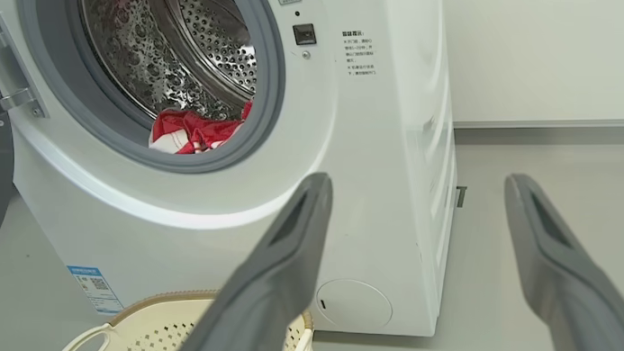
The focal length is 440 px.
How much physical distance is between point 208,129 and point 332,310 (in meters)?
0.317

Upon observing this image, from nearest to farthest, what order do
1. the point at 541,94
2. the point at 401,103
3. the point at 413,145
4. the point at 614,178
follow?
the point at 401,103, the point at 413,145, the point at 614,178, the point at 541,94

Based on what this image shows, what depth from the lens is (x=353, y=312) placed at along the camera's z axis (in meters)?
0.644

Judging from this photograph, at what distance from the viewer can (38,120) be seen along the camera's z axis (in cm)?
66.4

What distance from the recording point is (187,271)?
2.307ft

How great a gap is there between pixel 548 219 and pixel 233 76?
841mm

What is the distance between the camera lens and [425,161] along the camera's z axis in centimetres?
57.2

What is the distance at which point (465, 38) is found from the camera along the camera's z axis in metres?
0.972

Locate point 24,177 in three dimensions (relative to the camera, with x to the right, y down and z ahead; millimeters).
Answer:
(-406, 3, 710)

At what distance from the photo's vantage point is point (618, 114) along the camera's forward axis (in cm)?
93.1

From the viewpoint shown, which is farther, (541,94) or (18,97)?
(541,94)

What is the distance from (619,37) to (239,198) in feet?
2.815

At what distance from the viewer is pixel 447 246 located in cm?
80.1

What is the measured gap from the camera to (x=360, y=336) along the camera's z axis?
0.696 m

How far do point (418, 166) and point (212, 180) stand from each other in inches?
10.78

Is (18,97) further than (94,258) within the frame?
No

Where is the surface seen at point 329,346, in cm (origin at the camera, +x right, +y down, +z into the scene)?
(2.5, 26.4, 69.3)

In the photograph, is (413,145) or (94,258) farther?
(94,258)

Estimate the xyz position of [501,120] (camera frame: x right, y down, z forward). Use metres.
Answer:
(0.467, -0.144, 1.039)

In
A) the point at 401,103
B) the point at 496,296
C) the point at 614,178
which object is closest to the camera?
the point at 401,103

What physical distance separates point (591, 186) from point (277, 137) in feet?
2.412

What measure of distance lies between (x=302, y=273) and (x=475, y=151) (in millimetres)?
1120

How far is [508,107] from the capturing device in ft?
3.335
